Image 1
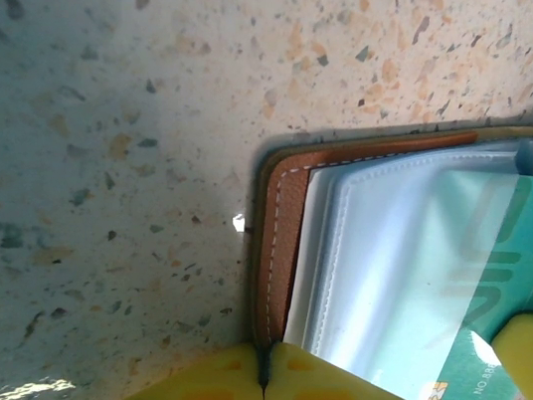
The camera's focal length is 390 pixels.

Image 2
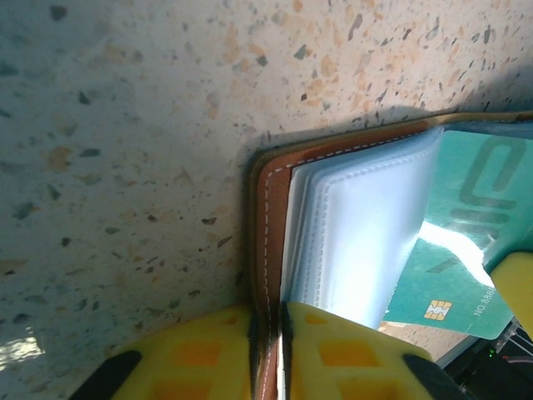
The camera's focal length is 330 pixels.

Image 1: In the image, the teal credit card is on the right.
